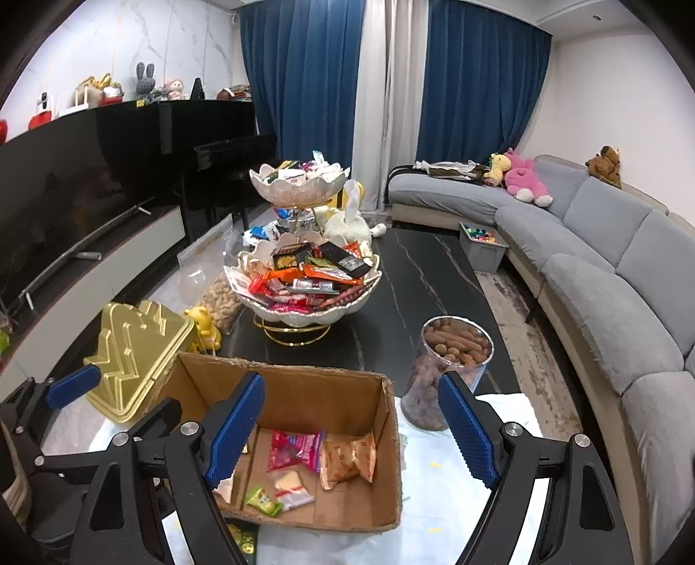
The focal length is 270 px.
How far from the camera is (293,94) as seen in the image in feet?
6.158

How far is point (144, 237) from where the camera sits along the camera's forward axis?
1083 mm

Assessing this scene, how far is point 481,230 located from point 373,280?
149.7 centimetres

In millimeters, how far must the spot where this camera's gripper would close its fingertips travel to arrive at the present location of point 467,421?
62

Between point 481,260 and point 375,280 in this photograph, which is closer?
point 375,280

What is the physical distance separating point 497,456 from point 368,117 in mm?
2501

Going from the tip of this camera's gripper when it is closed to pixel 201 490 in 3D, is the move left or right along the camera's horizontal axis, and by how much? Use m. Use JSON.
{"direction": "left", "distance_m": 0.040}

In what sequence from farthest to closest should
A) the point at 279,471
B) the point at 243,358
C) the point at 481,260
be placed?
1. the point at 481,260
2. the point at 243,358
3. the point at 279,471

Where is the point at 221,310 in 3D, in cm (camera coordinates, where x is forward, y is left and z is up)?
(51.2, 27.1, -2.3)

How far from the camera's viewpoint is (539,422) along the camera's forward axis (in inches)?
28.39

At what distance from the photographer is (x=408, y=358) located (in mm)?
469

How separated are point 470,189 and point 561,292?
43.47 inches

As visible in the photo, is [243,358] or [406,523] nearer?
[406,523]

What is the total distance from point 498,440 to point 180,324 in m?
0.411

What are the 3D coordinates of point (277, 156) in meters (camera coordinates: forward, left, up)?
(2.256, 0.712, 1.375)

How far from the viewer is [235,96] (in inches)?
68.58

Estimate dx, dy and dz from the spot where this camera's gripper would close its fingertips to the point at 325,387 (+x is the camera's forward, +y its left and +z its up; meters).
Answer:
(0.131, 0.028, -0.052)

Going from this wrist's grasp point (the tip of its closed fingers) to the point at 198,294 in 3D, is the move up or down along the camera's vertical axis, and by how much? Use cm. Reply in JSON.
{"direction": "up", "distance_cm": 4.7}

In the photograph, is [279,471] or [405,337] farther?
[405,337]

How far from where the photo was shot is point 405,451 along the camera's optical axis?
0.319 meters

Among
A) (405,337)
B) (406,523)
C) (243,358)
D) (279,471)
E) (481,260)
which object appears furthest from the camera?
(481,260)

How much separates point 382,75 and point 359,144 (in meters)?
0.712

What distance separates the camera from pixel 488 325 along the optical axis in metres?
0.548

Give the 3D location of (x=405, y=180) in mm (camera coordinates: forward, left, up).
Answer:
(1701, -369, 823)

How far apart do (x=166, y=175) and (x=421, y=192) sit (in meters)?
1.682

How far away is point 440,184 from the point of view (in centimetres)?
163.8

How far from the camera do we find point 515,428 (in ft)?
0.230
